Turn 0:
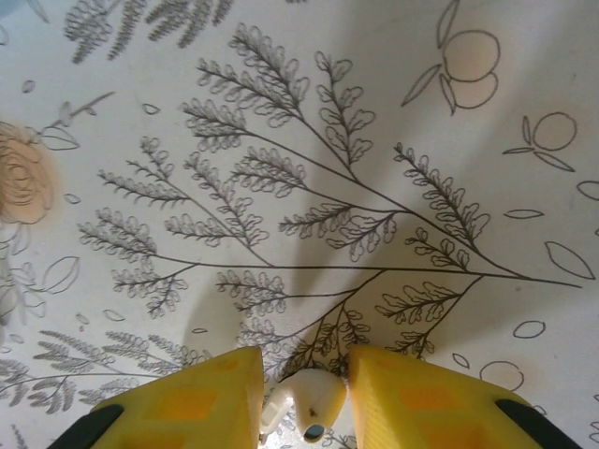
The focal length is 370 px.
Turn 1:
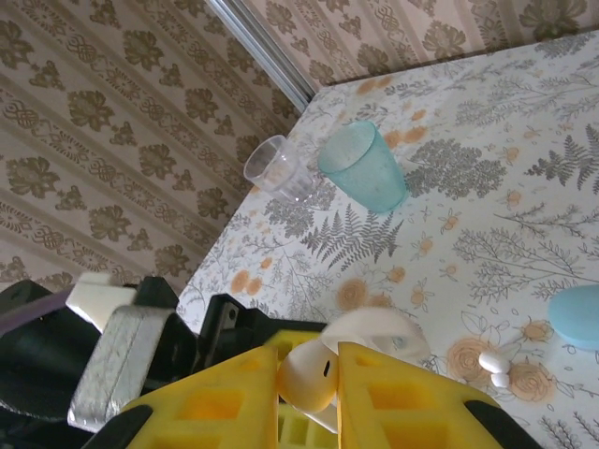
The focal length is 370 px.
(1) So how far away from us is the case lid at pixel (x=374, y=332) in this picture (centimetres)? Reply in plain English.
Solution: It's about 14.7 centimeters away.
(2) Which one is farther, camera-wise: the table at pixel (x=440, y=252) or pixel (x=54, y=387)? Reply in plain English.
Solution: The table at pixel (x=440, y=252) lies farther out.
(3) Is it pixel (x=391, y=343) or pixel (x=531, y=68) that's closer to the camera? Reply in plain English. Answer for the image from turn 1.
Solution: Pixel (x=391, y=343) is the nearer one.
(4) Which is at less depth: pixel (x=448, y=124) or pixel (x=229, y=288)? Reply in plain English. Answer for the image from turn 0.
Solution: Pixel (x=448, y=124) is closer to the camera.
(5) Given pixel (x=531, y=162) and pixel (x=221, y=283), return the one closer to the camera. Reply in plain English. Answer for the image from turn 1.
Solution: Looks like pixel (x=531, y=162).
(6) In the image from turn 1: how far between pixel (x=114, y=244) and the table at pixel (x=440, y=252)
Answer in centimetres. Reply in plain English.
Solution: They're about 56.5 centimeters apart.
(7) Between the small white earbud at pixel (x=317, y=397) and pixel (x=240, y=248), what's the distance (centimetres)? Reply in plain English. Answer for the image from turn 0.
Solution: ~4.3 centimeters
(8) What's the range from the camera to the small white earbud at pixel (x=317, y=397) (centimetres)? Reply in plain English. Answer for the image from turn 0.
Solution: Somewhere near 9.2 centimeters.
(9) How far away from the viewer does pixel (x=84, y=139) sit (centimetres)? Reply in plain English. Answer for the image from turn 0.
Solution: 9.3 centimeters or so.
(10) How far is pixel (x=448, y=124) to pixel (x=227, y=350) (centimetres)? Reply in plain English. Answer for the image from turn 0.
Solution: About 8.1 centimeters apart.
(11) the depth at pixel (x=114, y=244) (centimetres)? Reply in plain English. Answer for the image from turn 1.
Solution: It's 66.4 centimeters away.
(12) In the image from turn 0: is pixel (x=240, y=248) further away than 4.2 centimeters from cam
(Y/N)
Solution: Y
